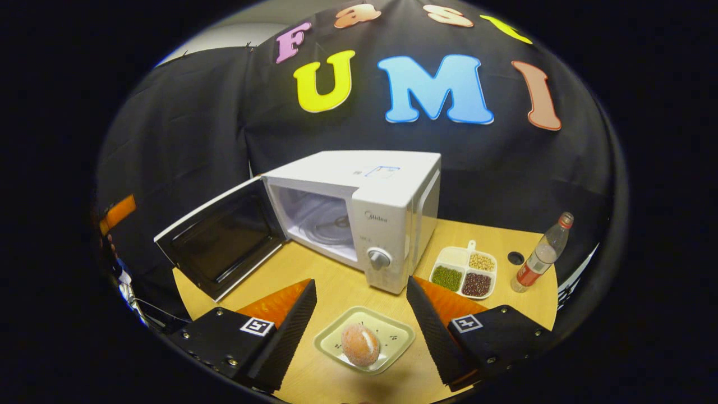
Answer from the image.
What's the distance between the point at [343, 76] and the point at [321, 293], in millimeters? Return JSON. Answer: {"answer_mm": 773}
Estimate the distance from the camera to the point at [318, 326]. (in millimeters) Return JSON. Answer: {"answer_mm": 262}
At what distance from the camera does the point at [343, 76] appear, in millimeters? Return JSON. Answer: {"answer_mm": 496}
